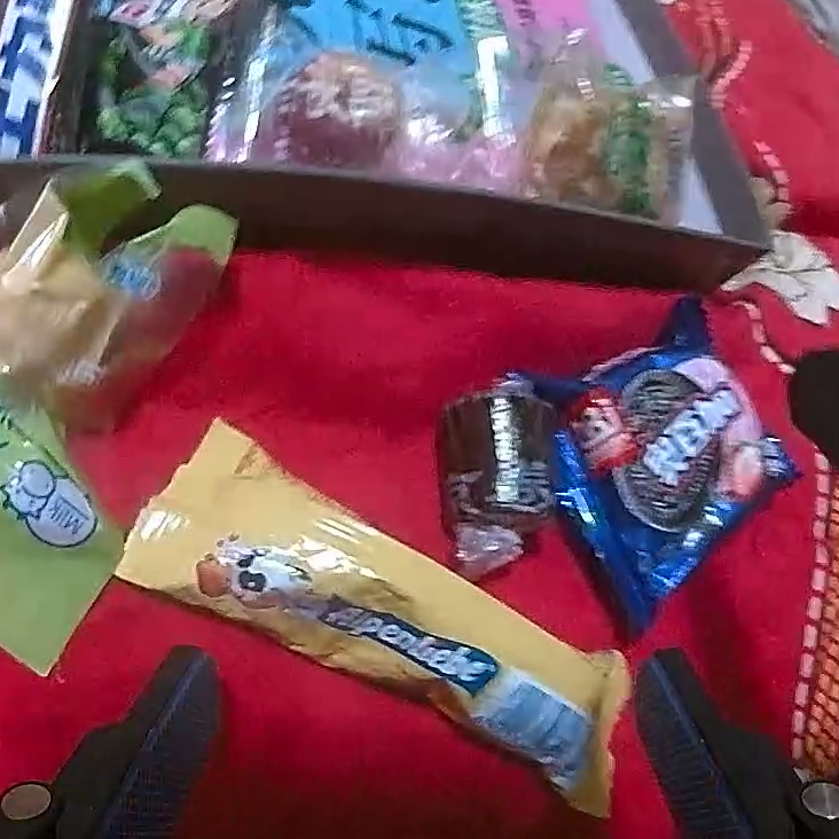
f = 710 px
When the yellow snack bar is moved to the dark shallow tray at (252, 217), does it go right or left in the photo?
Answer: left
Compared to the small dark candy, does the blue cookie pack lie to the left or the right in this wrist-camera image?
Answer: right
Quick one: in the image, is the yellow snack bar down or up from the dark shallow tray at (252, 217)?
Answer: down
Tell me whether the dark shallow tray at (252, 217) needs to go down or up in the image to reach the blue cookie pack.
Answer: down
in the photo, does the dark shallow tray at (252, 217) have to go down or up to get to the small dark candy?
Answer: down
Quick check: is the small dark candy less than 1 cm wide?
Answer: no
